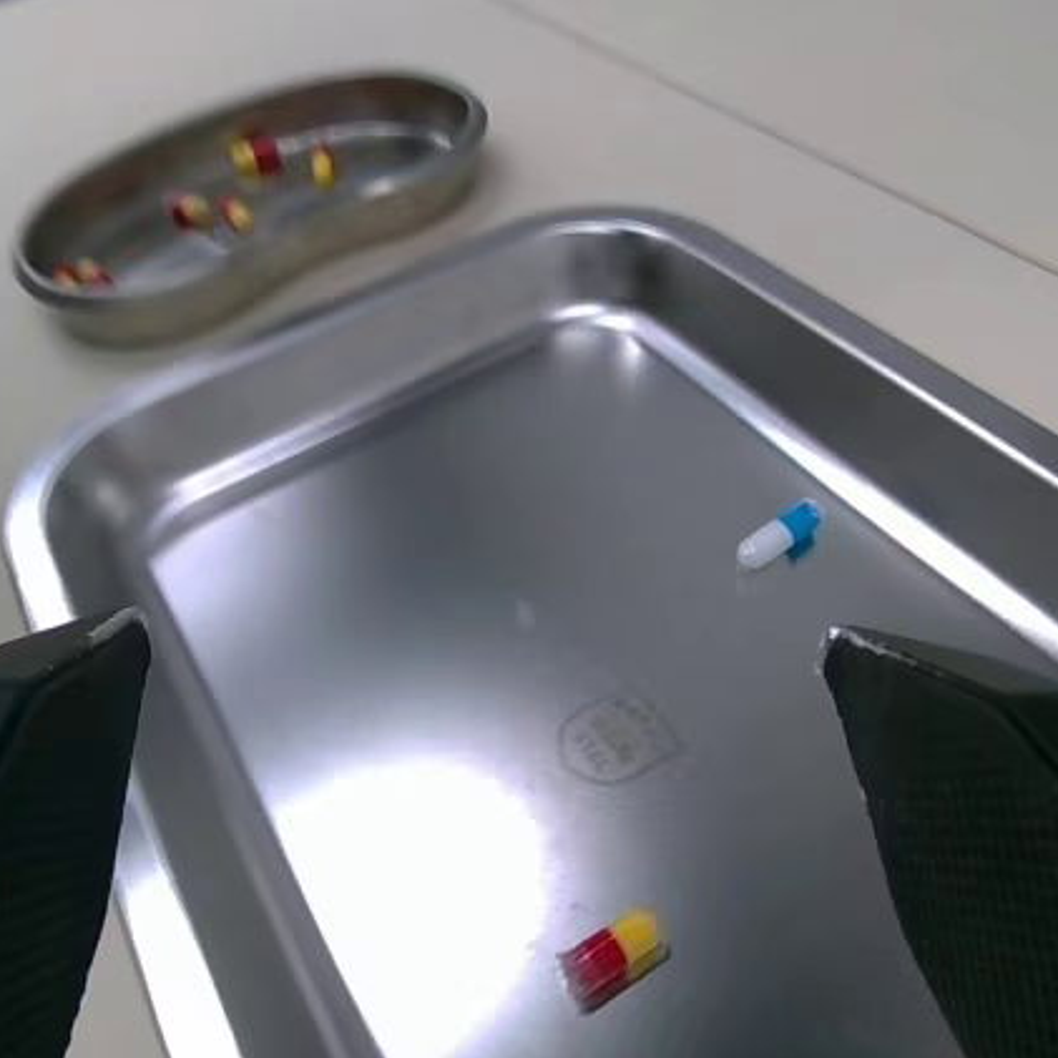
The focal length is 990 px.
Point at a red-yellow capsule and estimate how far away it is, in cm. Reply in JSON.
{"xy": [629, 948], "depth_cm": 17.9}
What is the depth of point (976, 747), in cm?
7.6
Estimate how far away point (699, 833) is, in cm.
19.3
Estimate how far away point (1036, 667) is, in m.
0.203
